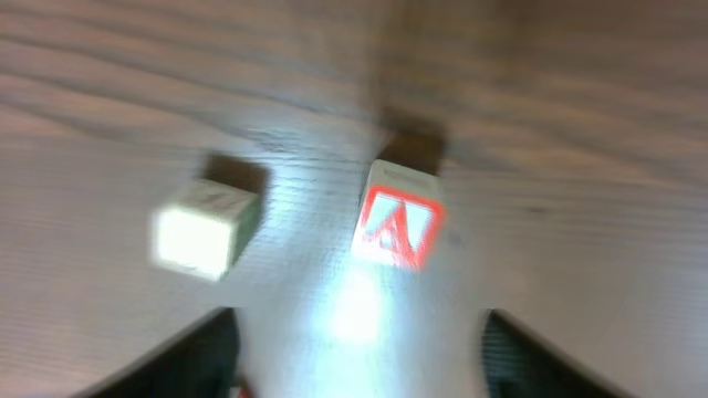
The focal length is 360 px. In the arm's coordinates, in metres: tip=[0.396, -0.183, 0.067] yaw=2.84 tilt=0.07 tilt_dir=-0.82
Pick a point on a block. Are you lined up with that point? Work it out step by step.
Block: at (402, 215)
Going straight down, the gripper lands at: (362, 237)
Error right in the picture: about 0.015 m
Error up in the picture: about 0.010 m
Picture right, in the arm's axes = (cos(yaw), sin(yaw)) = (cos(2.84), sin(2.84)) = (-0.955, 0.297)
Picture up, in the arm's axes = (-sin(yaw), cos(yaw)) = (-0.297, -0.955)
Move = error right * picture right + error up * picture up = 0.015 * (-0.955, 0.297) + 0.010 * (-0.297, -0.955) = (-0.017, -0.005) m
Goal = tip + move = (0.396, -0.183) + (-0.017, -0.005) = (0.379, -0.188) m
Length of the move = sqrt((-0.017)^2 + (-0.005)^2) = 0.018 m
Lined up (within 0.02 m)? 0.018 < 0.02, so yes
